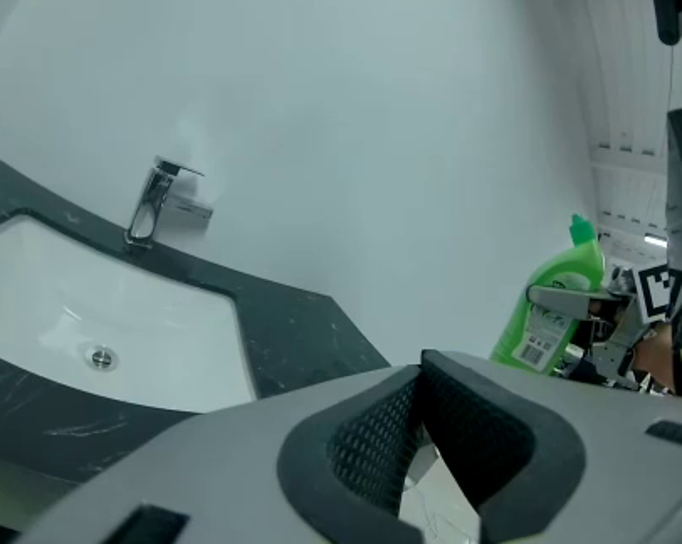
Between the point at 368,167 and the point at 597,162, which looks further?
the point at 597,162

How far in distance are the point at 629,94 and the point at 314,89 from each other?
2.407 meters

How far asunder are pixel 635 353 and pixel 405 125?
0.788 m

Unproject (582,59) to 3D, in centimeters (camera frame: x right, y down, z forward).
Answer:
(166.5, -157.4, 89.5)

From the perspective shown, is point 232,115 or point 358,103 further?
point 358,103

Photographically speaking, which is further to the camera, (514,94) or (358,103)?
(514,94)

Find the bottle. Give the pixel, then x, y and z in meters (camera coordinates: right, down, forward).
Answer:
(538, 340), at (0.234, 0.095, 0.250)

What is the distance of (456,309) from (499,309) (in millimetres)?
582

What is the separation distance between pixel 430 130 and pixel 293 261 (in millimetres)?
613

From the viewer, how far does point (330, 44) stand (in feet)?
1.657

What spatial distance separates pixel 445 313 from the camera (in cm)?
120.2

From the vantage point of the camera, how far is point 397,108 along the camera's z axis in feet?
2.149

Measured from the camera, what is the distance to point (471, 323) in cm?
138.1

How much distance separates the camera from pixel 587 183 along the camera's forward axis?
1.763m

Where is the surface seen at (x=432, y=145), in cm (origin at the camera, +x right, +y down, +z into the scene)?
(29.7, -43.8, 76.2)

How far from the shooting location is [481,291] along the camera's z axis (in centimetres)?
130.1

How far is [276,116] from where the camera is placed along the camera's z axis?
549 mm

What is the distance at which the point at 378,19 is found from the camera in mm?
504
